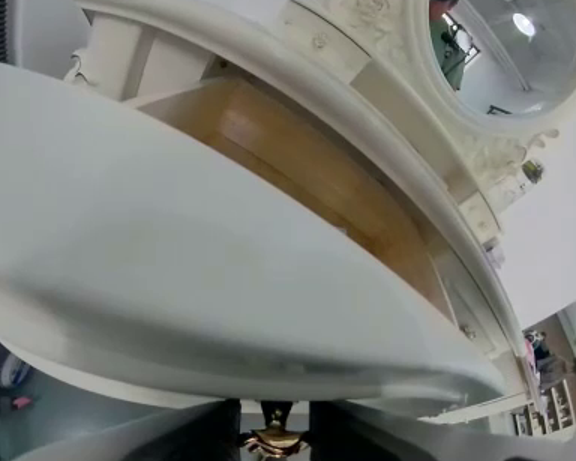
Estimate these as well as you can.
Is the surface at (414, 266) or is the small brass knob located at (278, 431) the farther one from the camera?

surface at (414, 266)

